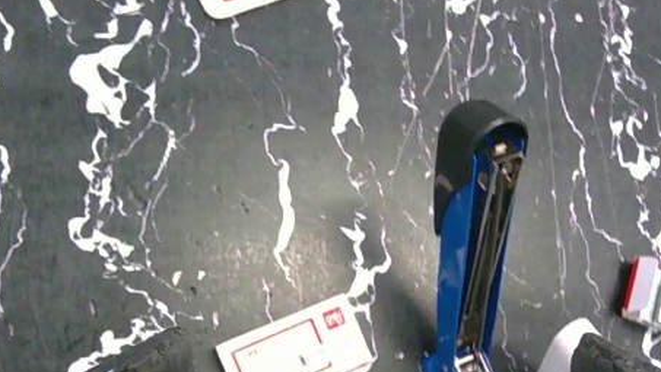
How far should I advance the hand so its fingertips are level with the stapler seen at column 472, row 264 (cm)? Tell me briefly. Roughly 9.0 centimeters ahead of the tips.
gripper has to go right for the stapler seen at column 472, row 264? Yes.
